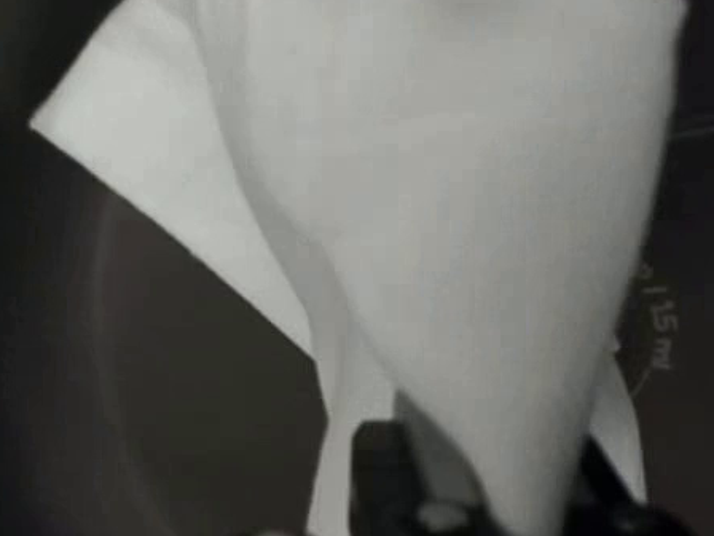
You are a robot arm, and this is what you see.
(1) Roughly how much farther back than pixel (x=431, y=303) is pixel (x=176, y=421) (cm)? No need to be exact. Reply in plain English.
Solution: Pixel (x=176, y=421) is farther from the camera than pixel (x=431, y=303) by 14 centimetres.
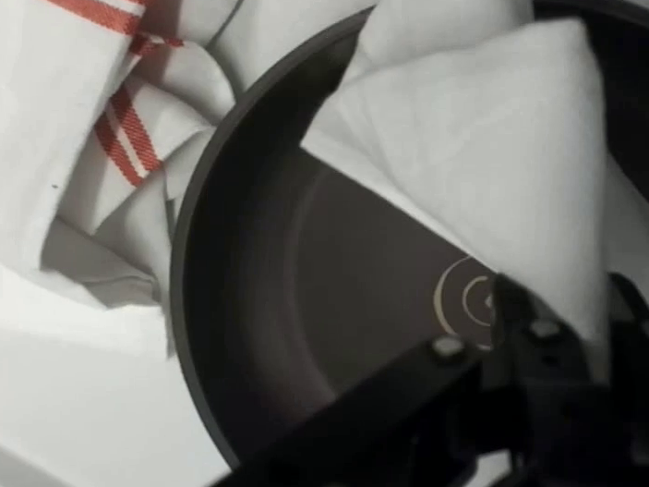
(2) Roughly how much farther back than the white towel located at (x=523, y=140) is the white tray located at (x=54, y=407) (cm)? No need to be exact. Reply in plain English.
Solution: The white tray located at (x=54, y=407) is farther from the camera than the white towel located at (x=523, y=140) by 32 centimetres.
